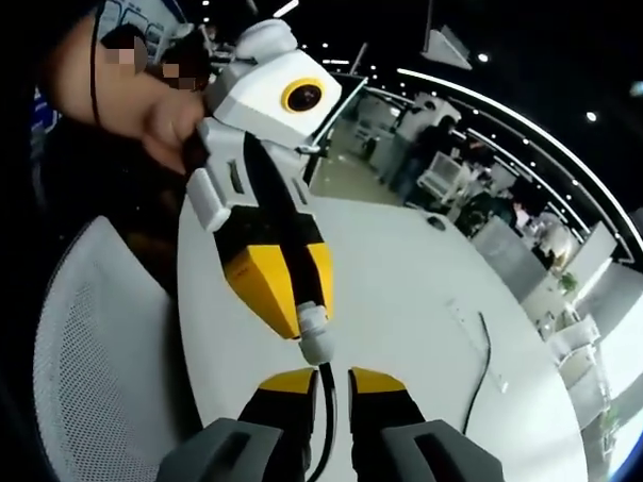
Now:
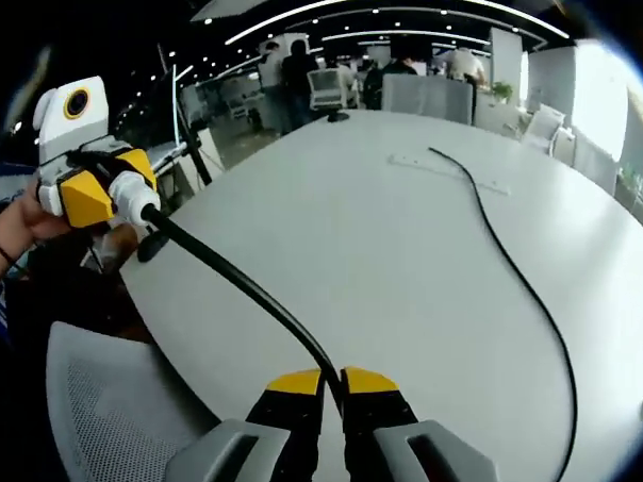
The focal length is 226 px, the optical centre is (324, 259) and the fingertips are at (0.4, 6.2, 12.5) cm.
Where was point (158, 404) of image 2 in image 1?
[147, 355]
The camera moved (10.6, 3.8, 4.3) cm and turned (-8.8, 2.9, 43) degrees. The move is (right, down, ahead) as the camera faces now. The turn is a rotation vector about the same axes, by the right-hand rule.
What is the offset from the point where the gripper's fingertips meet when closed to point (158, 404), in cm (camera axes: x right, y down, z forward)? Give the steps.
Same point in image 1: (147, 355)
Lens distortion: too large to triangulate
Estimated depth ≈ 17.8 cm
Right of the camera ≈ -20.9 cm
Down from the camera ≈ 18.3 cm
From the fingertips = (right, down, depth) - fingertips = (-20.9, 18.3, 17.8) - (0.4, 6.2, 12.5) = (-21.3, 12.1, 5.3) cm
Between the fingers? no
